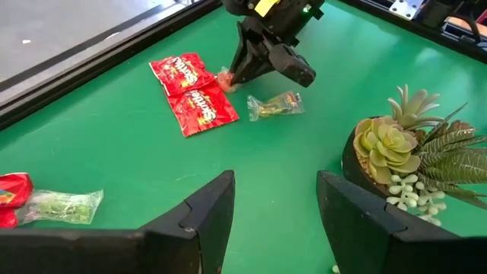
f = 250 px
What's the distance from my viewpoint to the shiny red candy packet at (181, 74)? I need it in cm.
Somewhere near 34.8 centimeters.
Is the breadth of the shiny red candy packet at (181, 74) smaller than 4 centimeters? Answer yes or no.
no
